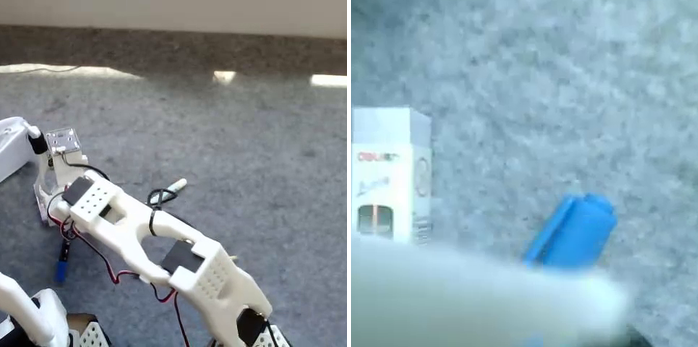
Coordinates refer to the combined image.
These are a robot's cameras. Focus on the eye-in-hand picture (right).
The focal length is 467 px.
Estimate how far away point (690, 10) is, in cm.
10.6
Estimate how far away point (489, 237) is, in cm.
12.2
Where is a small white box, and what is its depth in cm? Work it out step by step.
Location: (391, 175)
Edge pixels: (390, 107), (390, 238)
Span in pixels = 238 − 107 = 131 px
True span ≈ 3.1 cm
Distance = focal length × true span ÷ span in pixels = 467 × 3.1 ÷ 131 = 11.1 cm
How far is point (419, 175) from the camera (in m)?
0.115
